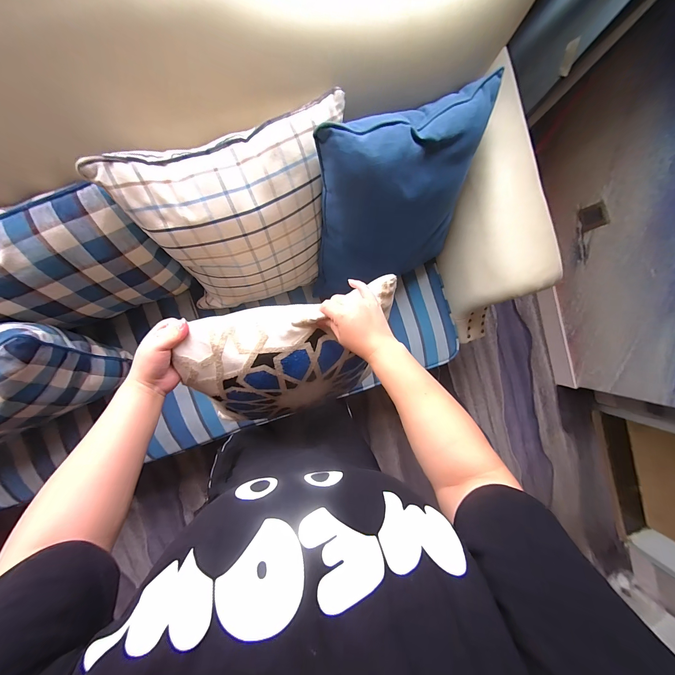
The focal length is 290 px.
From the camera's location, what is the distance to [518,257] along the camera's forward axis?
2.564 ft

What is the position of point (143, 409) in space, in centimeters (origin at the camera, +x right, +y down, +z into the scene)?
(-27.6, 10.3, 41.0)

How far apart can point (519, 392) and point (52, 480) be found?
1.842 meters

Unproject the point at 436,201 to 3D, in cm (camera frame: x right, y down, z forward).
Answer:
(24.2, -33.0, 70.1)

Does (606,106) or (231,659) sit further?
(606,106)

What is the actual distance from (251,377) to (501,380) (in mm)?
1509

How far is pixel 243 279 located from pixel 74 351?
0.417 metres

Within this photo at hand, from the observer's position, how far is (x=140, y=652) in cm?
16.1

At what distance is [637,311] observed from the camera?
1.097 meters

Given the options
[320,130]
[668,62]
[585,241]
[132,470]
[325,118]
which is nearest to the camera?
[132,470]

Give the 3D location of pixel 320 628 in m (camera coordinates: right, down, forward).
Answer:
(-0.011, 0.187, 0.185)

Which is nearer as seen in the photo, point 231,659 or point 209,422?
point 231,659

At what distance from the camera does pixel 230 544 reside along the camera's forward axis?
21.7 centimetres

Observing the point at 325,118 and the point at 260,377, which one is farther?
the point at 325,118

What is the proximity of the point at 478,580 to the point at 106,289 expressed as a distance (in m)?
0.836

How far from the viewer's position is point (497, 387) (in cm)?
156.0

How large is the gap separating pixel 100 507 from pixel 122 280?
50.8 cm

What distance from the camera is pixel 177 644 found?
0.549 feet

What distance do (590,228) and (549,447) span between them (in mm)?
1203

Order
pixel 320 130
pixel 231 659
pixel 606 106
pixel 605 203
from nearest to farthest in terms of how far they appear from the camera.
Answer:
1. pixel 231 659
2. pixel 320 130
3. pixel 606 106
4. pixel 605 203

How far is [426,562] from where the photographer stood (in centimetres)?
20.9

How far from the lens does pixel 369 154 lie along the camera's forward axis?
1.737 feet

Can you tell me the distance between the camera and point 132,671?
0.154 m
